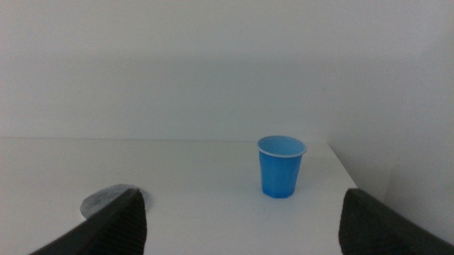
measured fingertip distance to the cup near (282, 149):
384 mm
